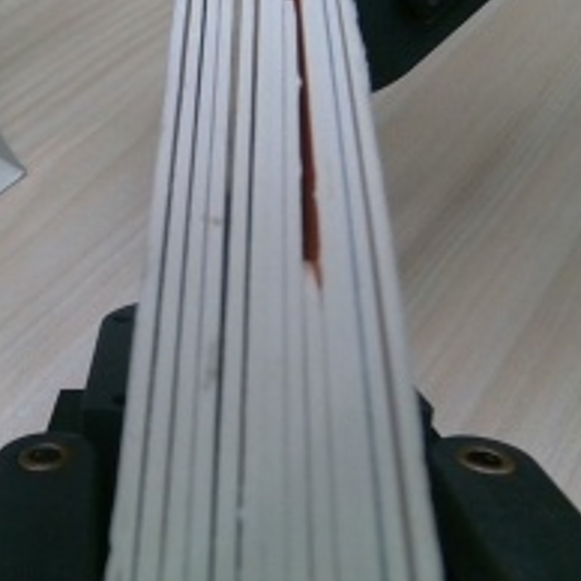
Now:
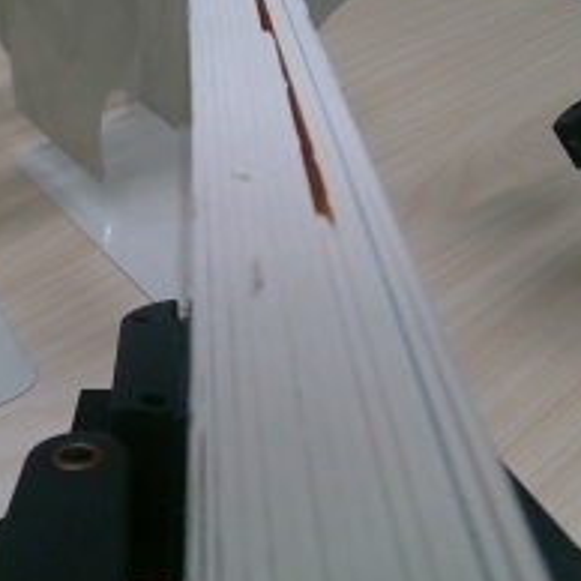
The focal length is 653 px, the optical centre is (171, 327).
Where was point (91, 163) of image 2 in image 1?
out of view
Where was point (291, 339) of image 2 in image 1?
moved
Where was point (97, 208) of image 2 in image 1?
out of view
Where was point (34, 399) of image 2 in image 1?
out of view
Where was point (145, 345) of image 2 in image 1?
on the gripper
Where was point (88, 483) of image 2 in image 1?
on the gripper
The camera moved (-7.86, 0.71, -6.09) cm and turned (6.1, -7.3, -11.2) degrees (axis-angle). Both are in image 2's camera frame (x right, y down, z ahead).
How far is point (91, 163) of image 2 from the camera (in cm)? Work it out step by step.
Match in image 1: out of view, so can't triangulate
Depth by eye ≈ 29.3 cm
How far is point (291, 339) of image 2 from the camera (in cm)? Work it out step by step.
Match in image 1: it moved, so can't triangulate
Depth by eye ≈ 6.7 cm
